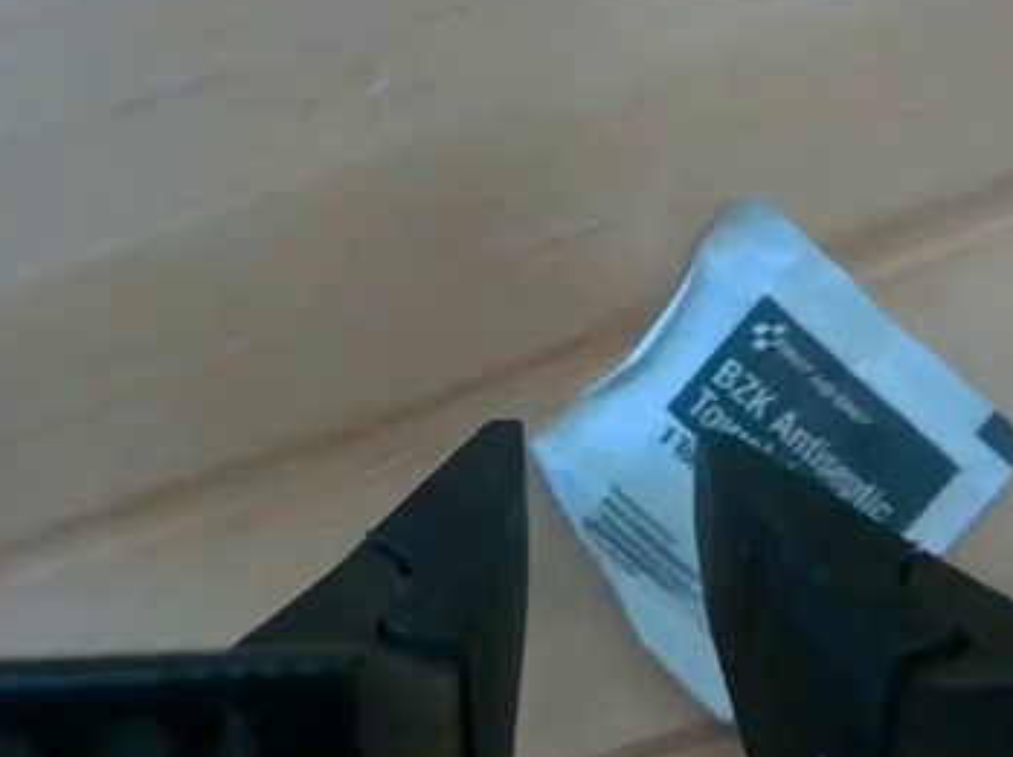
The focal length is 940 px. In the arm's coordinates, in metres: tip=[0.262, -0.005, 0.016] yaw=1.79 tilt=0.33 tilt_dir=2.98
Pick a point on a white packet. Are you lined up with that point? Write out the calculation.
White packet: at (776, 363)
Spot straight below the gripper: (597, 441)
Offset right in the image ≈ 0.024 m
Offset up in the image ≈ 0.010 m
Image right, in the arm's axes = (cos(yaw), sin(yaw)) = (cos(1.79), sin(1.79)) = (-0.217, 0.976)
Image up, in the arm's axes = (-sin(yaw), cos(yaw)) = (-0.976, -0.217)
Move = offset right · image right + offset up · image up = 0.024 · (-0.217, 0.976) + 0.010 · (-0.976, -0.217) = (-0.015, 0.021) m
New position = tip + move = (0.262, -0.005) + (-0.015, 0.021) = (0.247, 0.016) m
Distance to move = √((-0.015)² + 0.021²) = 0.026 m
Lined up (within 0.02 m)? 0.026 ≥ 0.02, so no
